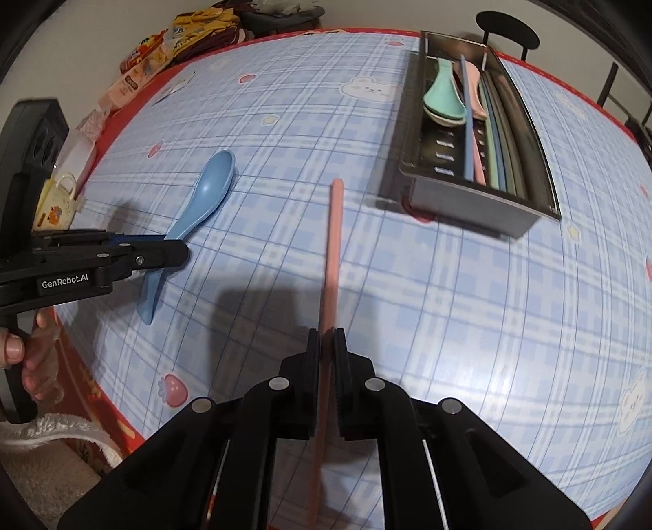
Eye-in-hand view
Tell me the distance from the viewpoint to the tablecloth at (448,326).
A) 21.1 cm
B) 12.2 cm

B)

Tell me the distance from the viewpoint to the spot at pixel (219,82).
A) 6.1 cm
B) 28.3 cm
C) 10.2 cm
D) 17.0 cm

B)

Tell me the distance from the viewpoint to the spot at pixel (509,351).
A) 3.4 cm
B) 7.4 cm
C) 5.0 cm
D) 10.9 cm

D)

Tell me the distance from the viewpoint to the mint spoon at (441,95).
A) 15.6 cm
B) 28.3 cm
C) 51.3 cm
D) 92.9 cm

A)

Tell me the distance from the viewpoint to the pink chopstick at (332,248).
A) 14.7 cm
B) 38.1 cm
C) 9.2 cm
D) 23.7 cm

A)

